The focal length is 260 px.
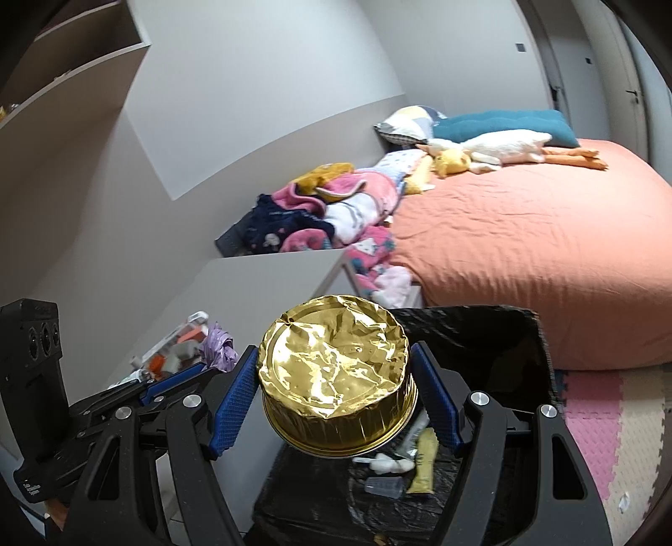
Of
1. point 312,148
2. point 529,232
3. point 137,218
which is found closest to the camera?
point 137,218

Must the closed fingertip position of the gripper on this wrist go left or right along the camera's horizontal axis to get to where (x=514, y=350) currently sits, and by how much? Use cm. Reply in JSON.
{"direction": "right", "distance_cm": 26.6}

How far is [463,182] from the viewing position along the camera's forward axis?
3.505ft

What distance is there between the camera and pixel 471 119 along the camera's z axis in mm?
1350

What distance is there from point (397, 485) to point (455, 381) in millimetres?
405

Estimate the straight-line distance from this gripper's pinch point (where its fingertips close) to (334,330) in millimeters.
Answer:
23

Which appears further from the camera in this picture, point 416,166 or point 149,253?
point 416,166

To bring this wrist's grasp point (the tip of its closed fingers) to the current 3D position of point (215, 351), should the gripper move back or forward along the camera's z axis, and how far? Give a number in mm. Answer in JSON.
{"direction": "forward", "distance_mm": 28}

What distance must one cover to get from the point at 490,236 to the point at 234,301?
2.526 feet

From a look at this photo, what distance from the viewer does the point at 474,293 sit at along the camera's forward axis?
0.672 m

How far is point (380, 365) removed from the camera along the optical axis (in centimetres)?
9.8

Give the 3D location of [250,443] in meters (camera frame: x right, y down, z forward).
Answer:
(-0.112, 0.208, 0.274)

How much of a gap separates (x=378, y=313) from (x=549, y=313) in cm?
73.9

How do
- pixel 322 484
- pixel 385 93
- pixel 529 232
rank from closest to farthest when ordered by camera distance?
pixel 322 484
pixel 529 232
pixel 385 93

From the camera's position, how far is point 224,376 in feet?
0.289

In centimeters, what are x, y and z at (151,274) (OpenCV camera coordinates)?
(-50.5, -2.4, 57.0)

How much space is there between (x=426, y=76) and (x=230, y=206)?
2.486m

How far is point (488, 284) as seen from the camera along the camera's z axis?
2.112ft

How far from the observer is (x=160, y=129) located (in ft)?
1.714

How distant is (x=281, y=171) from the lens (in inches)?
36.68

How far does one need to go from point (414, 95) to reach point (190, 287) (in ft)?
8.931

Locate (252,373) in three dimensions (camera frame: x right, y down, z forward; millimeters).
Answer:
(-36, 38, 101)

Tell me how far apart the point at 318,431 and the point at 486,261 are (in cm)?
74.4

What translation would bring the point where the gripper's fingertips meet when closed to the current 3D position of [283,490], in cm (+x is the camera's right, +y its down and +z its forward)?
(-7.2, 23.9, 12.5)

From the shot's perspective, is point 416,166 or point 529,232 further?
point 416,166

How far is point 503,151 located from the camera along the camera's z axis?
1020 mm

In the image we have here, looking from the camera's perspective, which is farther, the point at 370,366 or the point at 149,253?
the point at 149,253
